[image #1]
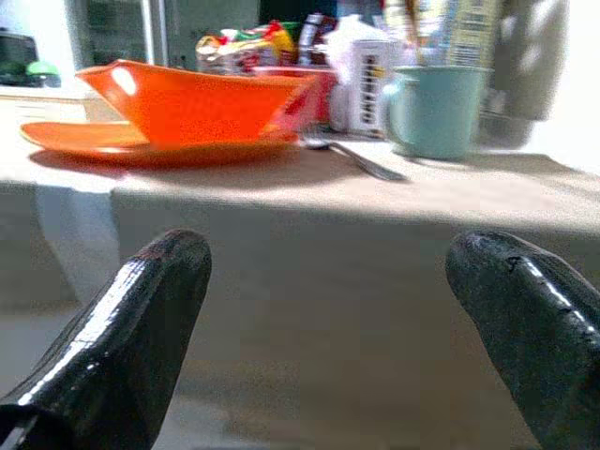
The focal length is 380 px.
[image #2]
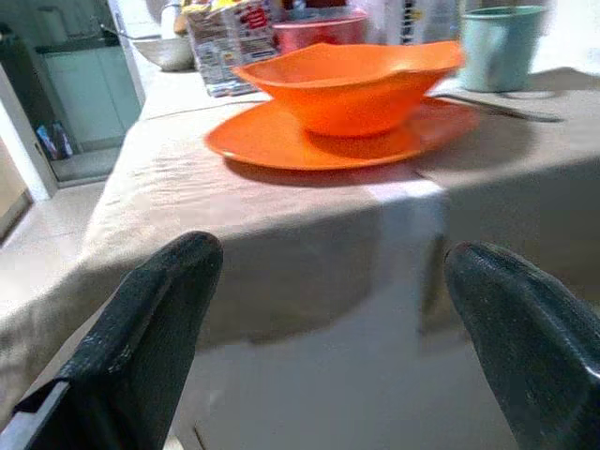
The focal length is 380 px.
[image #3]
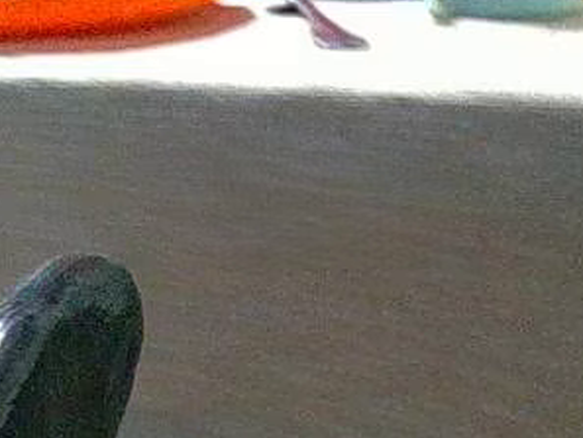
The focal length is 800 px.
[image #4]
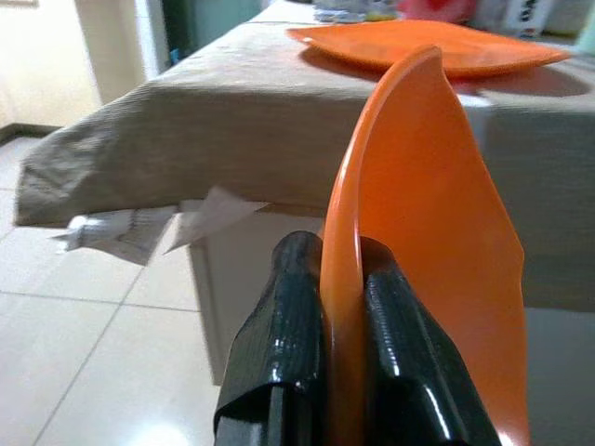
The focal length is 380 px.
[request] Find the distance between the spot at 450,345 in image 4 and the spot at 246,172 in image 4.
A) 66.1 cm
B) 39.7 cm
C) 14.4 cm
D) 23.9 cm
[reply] D
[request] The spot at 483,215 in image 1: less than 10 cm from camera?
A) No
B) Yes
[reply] A
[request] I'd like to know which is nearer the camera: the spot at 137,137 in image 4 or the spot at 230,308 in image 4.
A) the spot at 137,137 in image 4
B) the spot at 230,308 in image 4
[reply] A
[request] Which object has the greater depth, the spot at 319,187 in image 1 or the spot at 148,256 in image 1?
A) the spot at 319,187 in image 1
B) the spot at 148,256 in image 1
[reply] A
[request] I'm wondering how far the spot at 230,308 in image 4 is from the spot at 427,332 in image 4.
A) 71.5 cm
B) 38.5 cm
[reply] B
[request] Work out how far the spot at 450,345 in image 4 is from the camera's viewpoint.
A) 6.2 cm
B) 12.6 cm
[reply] A
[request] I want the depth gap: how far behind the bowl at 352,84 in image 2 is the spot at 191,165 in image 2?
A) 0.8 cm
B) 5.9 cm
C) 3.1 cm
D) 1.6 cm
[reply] B
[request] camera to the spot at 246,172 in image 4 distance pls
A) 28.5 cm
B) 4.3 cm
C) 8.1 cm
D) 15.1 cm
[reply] A
